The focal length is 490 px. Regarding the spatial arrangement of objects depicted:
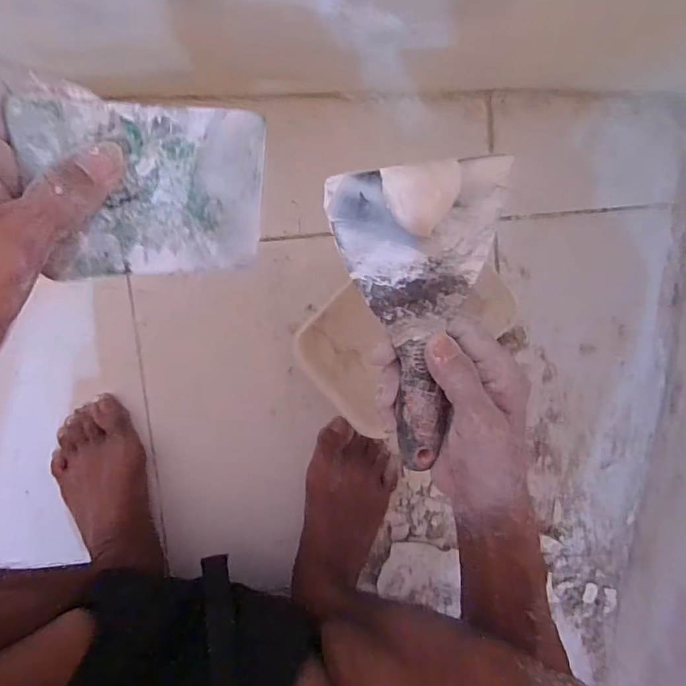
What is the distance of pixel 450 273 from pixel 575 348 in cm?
35.5

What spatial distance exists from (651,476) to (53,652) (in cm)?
61.2

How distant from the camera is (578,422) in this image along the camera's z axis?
0.584 m

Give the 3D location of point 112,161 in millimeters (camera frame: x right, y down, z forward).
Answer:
(-98, -77, 205)

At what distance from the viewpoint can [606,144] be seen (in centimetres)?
56.3

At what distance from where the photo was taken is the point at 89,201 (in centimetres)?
20.0

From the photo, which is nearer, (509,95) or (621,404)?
(509,95)

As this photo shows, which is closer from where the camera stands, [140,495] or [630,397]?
[140,495]

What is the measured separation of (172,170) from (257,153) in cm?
4.2

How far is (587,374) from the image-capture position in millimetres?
579

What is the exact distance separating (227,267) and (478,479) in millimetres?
192

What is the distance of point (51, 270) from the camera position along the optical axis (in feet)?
0.735

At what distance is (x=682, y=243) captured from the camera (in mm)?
576

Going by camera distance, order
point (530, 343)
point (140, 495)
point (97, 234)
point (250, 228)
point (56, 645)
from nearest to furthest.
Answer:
point (97, 234) → point (250, 228) → point (56, 645) → point (140, 495) → point (530, 343)

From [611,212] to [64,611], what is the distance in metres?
0.636

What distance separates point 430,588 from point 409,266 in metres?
0.425

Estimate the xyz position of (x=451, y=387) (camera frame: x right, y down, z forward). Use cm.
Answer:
(6.2, 2.6, 28.7)

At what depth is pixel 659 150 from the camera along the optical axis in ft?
1.815

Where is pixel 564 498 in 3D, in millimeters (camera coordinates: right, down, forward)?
(259, 183, 587)

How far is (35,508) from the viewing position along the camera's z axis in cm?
53.0

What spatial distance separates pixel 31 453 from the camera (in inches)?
20.88

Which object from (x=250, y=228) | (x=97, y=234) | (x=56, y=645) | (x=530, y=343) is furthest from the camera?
(x=530, y=343)

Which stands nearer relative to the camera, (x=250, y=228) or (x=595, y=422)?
(x=250, y=228)
